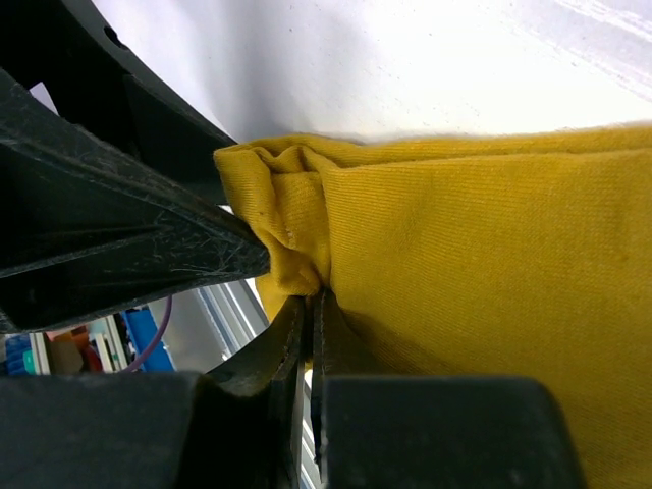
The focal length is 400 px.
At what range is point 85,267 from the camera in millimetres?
120

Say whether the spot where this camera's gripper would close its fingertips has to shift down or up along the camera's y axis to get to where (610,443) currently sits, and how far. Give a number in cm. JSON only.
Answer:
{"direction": "down", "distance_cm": 1.8}

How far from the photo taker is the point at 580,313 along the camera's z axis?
0.241 ft

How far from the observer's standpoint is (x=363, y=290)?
120mm

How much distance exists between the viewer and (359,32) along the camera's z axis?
101mm

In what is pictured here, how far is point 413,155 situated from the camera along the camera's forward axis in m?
0.10

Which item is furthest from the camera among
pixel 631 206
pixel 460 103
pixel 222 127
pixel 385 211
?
pixel 222 127

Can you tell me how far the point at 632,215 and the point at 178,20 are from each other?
218 mm

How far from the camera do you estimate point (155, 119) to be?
149mm

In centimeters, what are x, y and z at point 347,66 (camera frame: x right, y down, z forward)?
(0.5, -4.9, 10.9)

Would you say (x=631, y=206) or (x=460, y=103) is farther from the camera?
(x=460, y=103)

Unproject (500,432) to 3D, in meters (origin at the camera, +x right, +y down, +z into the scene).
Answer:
(0.013, 0.014, 0.031)

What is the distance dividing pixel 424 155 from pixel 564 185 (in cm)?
3.3

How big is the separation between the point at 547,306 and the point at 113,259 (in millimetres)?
115

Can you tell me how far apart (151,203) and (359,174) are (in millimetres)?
57

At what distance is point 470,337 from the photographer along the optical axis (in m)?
0.10

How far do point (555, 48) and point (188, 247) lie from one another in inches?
4.02

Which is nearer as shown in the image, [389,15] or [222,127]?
[389,15]

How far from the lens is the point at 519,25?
0.226 ft

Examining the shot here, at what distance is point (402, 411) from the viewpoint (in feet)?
0.10

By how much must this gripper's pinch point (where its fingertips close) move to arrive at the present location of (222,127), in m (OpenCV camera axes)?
(-0.046, -0.077, 0.046)

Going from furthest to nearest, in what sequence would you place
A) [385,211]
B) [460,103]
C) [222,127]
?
1. [222,127]
2. [385,211]
3. [460,103]

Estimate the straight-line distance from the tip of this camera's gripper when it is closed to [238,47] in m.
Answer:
0.10

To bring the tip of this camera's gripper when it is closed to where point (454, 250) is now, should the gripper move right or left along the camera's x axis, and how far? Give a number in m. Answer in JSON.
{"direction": "right", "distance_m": 0.034}

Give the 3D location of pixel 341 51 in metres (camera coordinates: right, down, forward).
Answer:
(0.004, -0.053, 0.109)

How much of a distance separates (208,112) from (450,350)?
0.17 meters

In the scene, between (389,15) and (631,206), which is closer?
(631,206)
